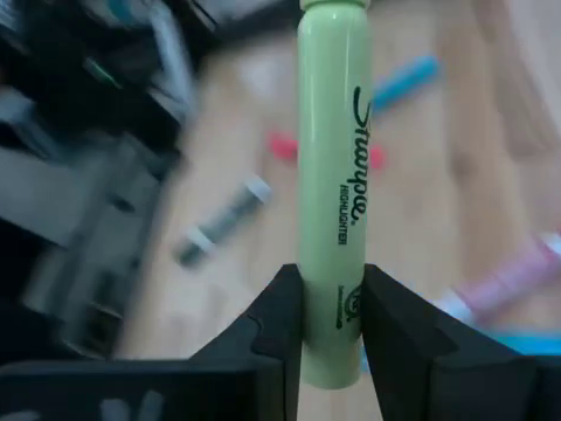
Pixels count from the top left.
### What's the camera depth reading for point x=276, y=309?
Approx. 3.0in.

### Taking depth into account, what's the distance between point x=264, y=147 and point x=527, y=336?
Approx. 12.0in.

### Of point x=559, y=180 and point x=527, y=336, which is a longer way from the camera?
Point x=559, y=180.

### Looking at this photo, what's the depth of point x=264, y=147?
Approx. 16.9in.

